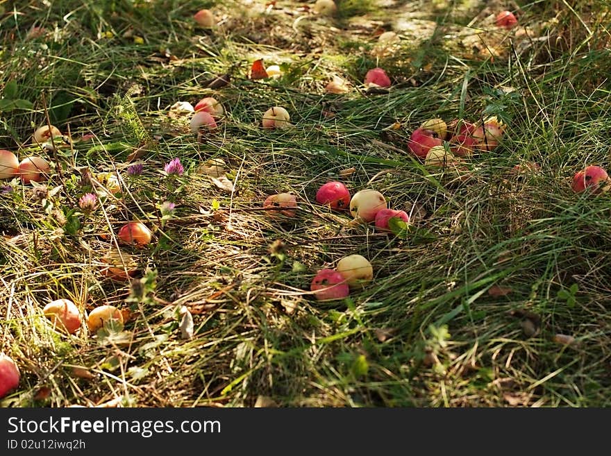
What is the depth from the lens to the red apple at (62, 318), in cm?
200.4
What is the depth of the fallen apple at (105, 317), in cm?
199.4
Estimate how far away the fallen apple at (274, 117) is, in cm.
283.0
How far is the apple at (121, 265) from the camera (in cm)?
217.4
